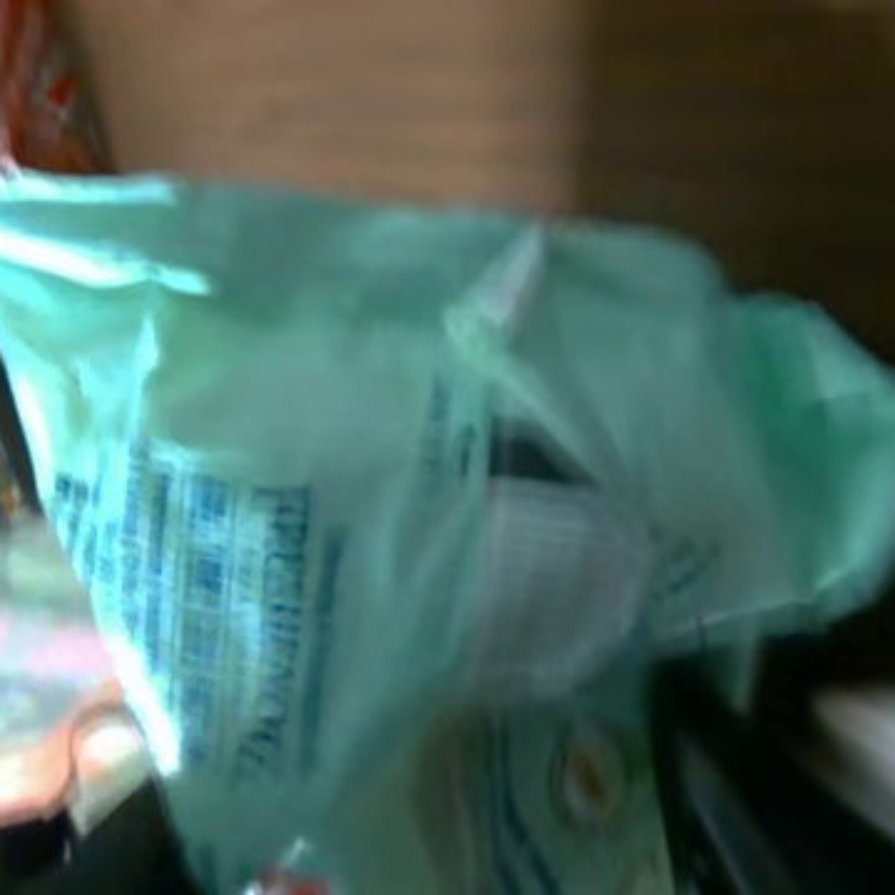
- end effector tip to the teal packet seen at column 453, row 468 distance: 4.4 centimeters
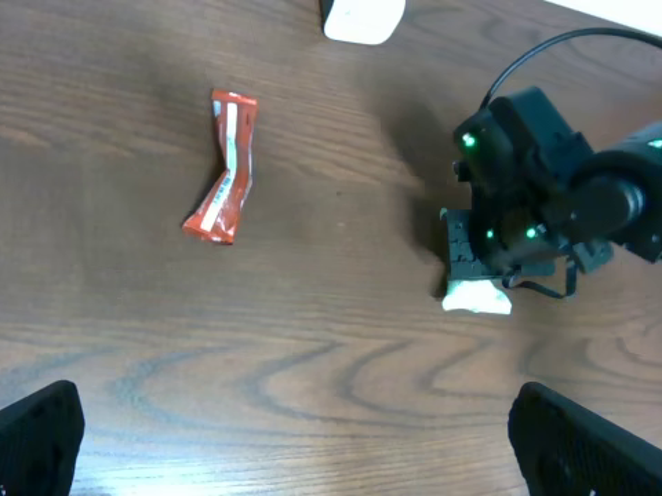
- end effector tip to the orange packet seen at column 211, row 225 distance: 35.0 centimeters
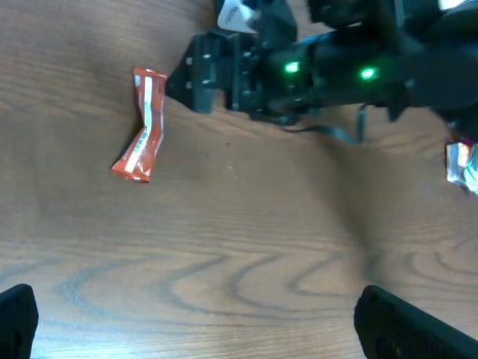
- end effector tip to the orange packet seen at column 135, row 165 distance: 35.0 centimeters
